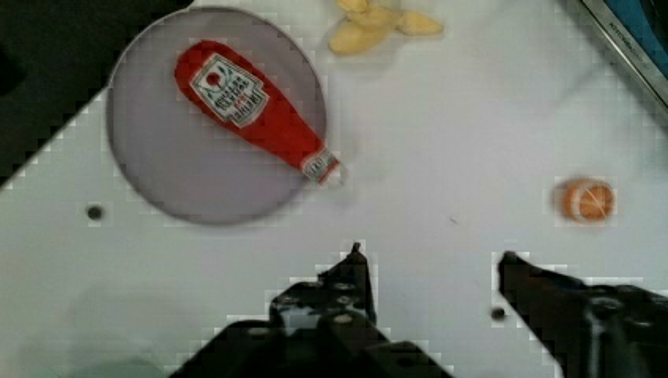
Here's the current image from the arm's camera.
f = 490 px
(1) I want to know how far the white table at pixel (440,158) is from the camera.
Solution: Approx. 556 mm.
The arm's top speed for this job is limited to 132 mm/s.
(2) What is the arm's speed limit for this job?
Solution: The arm's speed limit is 132 mm/s.
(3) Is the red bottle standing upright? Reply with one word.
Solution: No
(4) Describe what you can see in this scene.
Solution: A pale table holds a round greyish-purple plate with a red bottle lying across it. Some yellow pieces sit near the top, and a small orange item with a pale band is on the right. Dark gripper fingers reach in from the bottom of the view.
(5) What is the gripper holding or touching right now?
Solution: Nothing, it looks empty.
